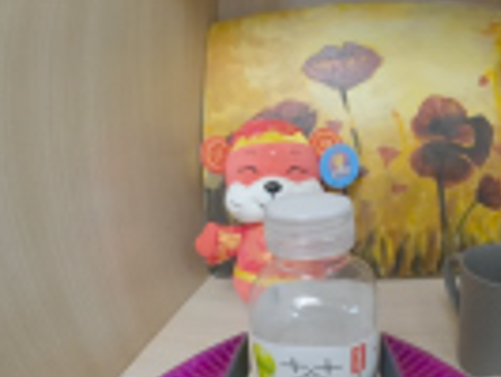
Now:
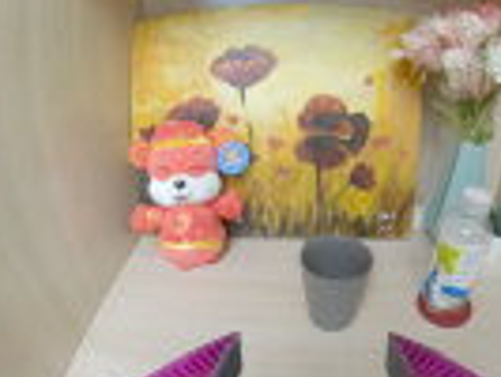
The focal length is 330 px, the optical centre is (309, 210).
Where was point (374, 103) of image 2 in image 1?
[493, 105]
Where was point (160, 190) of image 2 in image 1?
[243, 196]
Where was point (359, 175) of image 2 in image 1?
[487, 190]
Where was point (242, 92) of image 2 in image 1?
[344, 94]
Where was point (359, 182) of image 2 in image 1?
[487, 199]
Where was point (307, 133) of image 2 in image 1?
[424, 141]
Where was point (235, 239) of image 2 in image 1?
hidden
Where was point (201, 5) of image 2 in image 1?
[286, 6]
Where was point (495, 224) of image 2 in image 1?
out of view
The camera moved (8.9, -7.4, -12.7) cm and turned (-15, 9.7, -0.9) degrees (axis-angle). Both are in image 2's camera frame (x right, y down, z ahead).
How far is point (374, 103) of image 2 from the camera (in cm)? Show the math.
Same point in image 1: (493, 105)
Lens distortion: too large to triangulate
Depth ~ 50.8 cm
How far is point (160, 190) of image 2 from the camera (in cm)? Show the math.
Same point in image 1: (243, 196)
Lens distortion: too large to triangulate
Depth ~ 43.9 cm
